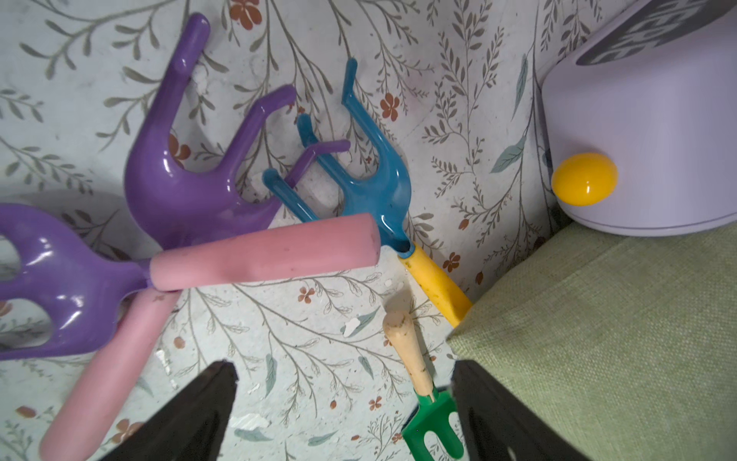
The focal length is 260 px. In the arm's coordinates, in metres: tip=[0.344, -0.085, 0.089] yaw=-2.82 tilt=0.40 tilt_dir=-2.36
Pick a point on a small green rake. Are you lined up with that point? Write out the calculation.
Small green rake: pixel (414, 358)
Spot straight below the gripper: (306, 275)
Offset right in the image ≈ 0.073 m
Offset up in the image ≈ -0.066 m
Image right, in the arm's axes = (cos(yaw), sin(yaw)) = (cos(-2.82), sin(-2.82)) = (-0.949, -0.316)
Image up, in the arm's axes = (-sin(yaw), cos(yaw)) = (0.316, -0.949)
Move = offset right × image right + offset up × image up = 0.073 × (-0.949, -0.316) + (-0.066) × (0.316, -0.949) = (-0.090, 0.040) m
New position = tip + move = (0.344, -0.085) + (-0.090, 0.040) = (0.254, -0.045) m
Length of the move = √((-0.090)² + 0.040²) = 0.098 m
Lined up (within 0.02 m)? 0.098 ≥ 0.02, so no
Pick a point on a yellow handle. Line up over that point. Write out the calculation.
Yellow handle: pixel (436, 284)
Spot straight below the gripper: (306, 275)
Offset right in the image ≈ 0.089 m
Offset up in the image ≈ -0.014 m
Image right, in the arm's axes = (cos(yaw), sin(yaw)) = (cos(-2.82), sin(-2.82)) = (-0.949, -0.316)
Image up, in the arm's axes = (-sin(yaw), cos(yaw)) = (0.316, -0.949)
Move = offset right × image right + offset up × image up = 0.089 × (-0.949, -0.316) + (-0.014) × (0.316, -0.949) = (-0.089, -0.015) m
New position = tip + move = (0.344, -0.085) + (-0.089, -0.015) = (0.255, -0.100) m
Length of the move = √((-0.089)² + (-0.015)²) = 0.090 m
Lined up before moving (within 0.02 m)? 0.090 ≥ 0.02, so no
